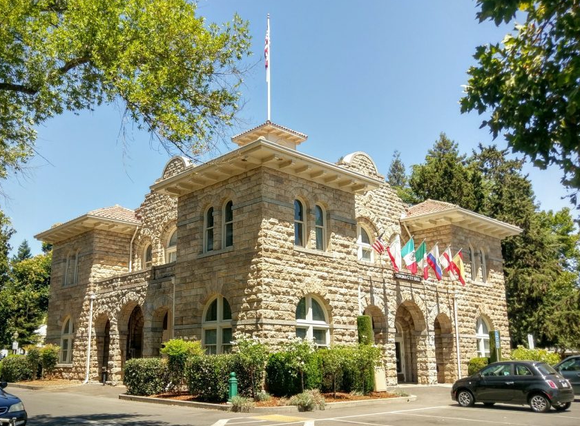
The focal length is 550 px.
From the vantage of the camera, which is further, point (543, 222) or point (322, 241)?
point (543, 222)

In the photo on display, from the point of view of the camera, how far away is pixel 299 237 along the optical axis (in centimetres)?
1989

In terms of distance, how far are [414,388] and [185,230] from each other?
11327 mm

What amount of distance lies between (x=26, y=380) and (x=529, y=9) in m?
27.8

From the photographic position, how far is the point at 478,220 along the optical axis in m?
26.5

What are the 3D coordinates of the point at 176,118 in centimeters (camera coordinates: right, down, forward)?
(-249, -208, 1201)

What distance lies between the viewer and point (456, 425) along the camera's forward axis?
12321 millimetres

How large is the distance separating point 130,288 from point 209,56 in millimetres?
14468

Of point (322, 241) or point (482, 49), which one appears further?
point (322, 241)

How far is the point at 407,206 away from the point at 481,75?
20986 millimetres

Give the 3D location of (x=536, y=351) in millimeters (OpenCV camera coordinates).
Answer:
(11565, 6505, 25780)

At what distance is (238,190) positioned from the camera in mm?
19482

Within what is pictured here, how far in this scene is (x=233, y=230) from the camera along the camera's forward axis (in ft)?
63.5

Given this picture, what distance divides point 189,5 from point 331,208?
10271mm

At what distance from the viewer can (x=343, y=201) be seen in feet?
70.3

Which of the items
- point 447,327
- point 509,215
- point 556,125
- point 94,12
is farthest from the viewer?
point 509,215

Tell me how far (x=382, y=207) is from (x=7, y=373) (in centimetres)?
2036

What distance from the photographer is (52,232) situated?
94.8ft

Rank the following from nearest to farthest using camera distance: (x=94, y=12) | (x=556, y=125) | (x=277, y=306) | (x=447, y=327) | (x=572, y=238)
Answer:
(x=556, y=125), (x=94, y=12), (x=277, y=306), (x=447, y=327), (x=572, y=238)

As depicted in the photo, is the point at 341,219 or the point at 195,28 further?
the point at 341,219

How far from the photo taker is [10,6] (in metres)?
11.2

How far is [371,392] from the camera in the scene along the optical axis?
1828cm

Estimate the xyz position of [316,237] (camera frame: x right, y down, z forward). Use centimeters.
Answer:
(98, 90, 2024)
